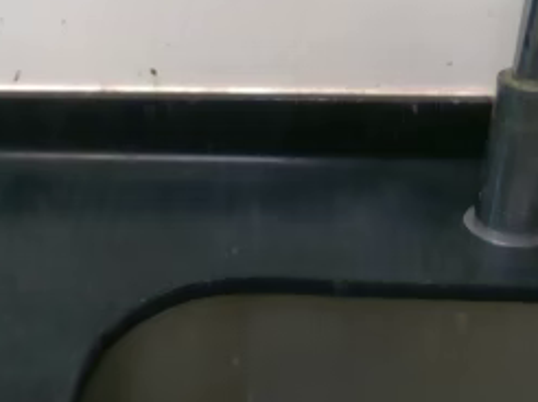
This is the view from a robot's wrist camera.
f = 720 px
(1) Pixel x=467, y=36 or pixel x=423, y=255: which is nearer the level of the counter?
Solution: Pixel x=423, y=255
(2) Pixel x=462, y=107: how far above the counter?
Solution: Around 4.1 cm
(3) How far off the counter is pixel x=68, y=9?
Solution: Around 10.5 cm
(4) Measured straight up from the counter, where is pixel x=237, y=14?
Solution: Around 10.0 cm
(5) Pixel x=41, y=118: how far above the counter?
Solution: Around 3.0 cm
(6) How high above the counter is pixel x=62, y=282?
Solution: Around 0.0 cm
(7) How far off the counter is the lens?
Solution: Around 24.1 cm
